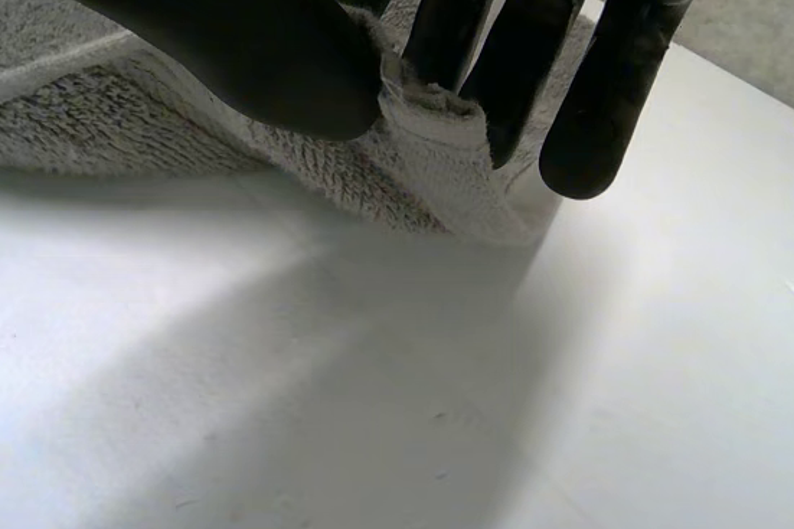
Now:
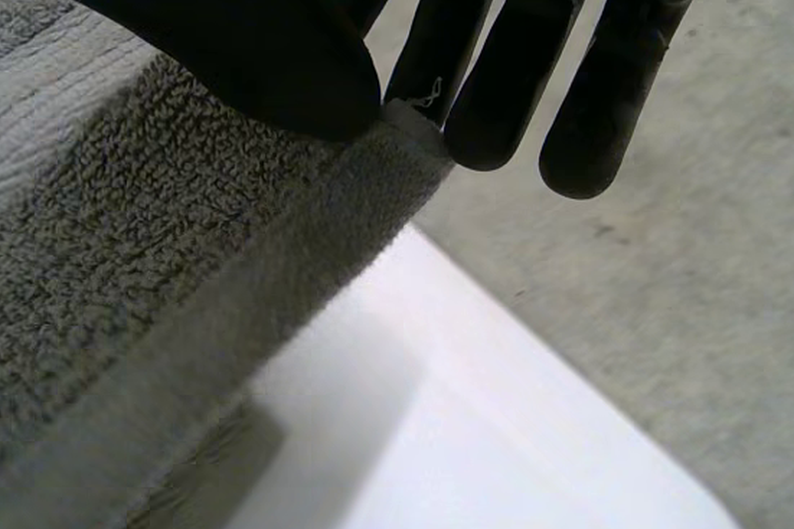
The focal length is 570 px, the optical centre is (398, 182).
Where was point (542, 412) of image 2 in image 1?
out of view
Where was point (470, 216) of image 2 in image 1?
out of view
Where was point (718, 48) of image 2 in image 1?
out of view
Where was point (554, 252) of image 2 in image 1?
out of view
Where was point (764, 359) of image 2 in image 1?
out of view
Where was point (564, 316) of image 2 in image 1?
out of view
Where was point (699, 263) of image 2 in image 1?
out of view
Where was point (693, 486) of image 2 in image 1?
out of view
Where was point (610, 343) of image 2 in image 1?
out of view
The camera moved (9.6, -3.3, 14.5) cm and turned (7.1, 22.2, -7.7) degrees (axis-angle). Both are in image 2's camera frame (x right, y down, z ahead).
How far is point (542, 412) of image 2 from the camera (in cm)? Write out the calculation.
Match in image 1: out of view, so can't triangulate
Estimated depth ≈ 39.8 cm
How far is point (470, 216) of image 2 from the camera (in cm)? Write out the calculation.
Match in image 1: out of view, so can't triangulate
Estimated depth ≈ 49.8 cm
